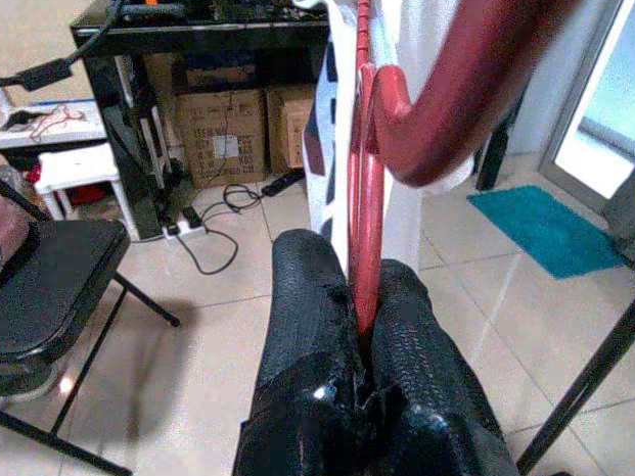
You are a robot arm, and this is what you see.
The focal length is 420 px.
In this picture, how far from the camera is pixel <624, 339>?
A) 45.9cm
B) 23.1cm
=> A)
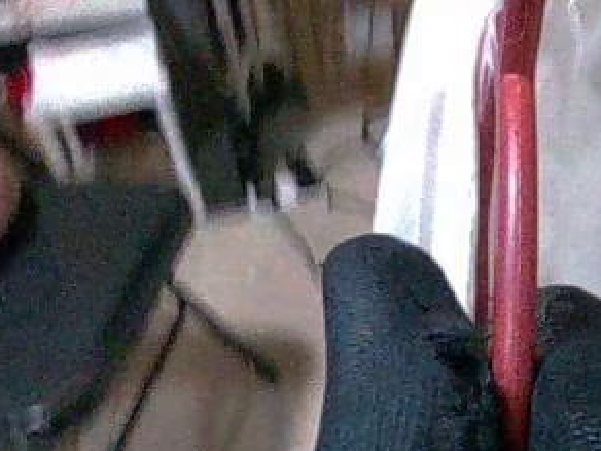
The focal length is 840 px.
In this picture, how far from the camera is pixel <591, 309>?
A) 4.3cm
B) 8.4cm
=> B)
